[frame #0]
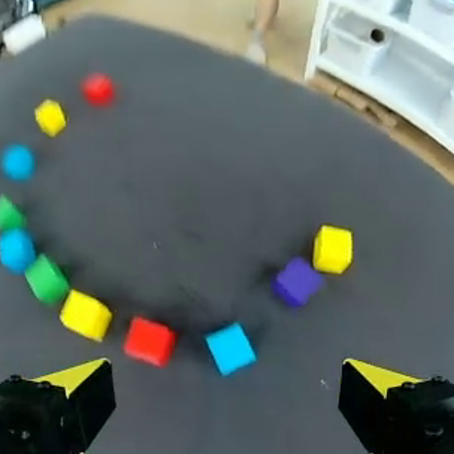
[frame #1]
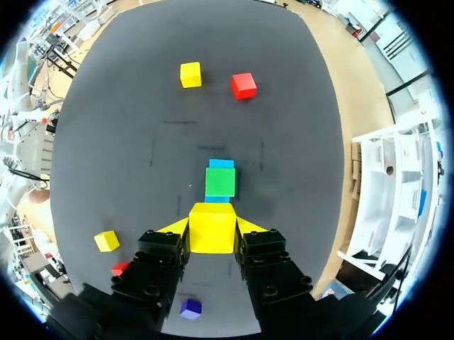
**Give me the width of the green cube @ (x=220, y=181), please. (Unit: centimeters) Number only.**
3.0

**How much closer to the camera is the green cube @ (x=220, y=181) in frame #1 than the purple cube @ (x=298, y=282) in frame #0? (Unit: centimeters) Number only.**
11.8

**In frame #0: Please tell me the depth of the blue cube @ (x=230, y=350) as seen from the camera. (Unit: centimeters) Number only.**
24.4

